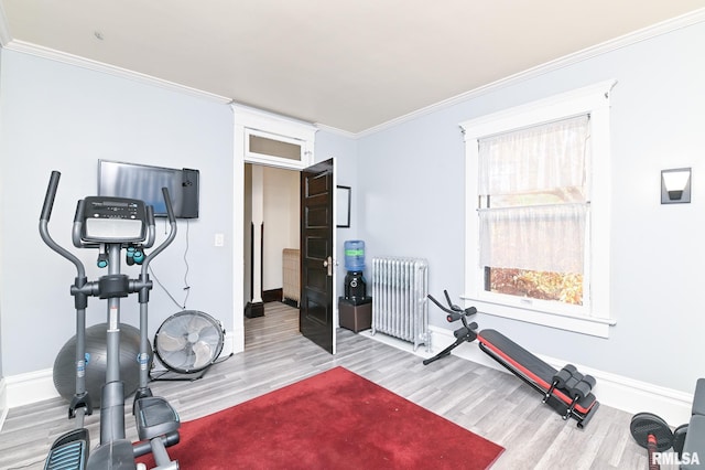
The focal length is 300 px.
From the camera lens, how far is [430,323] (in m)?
3.64

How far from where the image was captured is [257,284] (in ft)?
16.9

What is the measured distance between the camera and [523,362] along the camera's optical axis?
249cm

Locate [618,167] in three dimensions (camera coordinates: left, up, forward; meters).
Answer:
(-2.08, 0.53, 2.37)

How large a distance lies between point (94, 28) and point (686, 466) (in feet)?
13.5

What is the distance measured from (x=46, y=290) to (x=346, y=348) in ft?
9.32

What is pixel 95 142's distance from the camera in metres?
2.69

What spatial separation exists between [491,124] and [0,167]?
4.23m

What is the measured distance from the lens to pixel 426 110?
11.9ft

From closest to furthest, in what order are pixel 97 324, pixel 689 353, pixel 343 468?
1. pixel 343 468
2. pixel 689 353
3. pixel 97 324

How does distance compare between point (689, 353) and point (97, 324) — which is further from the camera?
point (97, 324)

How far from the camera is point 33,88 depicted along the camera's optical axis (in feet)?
8.02

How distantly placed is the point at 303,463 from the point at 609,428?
6.87 ft

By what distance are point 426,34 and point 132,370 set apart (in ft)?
11.2

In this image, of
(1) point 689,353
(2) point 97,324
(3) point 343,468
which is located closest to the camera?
(3) point 343,468

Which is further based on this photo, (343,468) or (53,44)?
(53,44)

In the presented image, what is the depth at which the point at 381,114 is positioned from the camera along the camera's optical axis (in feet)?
12.6

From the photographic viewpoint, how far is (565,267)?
2617mm

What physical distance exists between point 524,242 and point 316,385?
234 centimetres

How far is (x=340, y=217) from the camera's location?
14.7 feet

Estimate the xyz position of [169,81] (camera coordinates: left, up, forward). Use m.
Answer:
(1.79, 1.50, 2.96)

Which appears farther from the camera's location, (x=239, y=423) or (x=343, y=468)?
(x=239, y=423)

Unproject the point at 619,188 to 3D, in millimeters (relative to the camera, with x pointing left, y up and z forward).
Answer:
(-2086, 366, 2361)
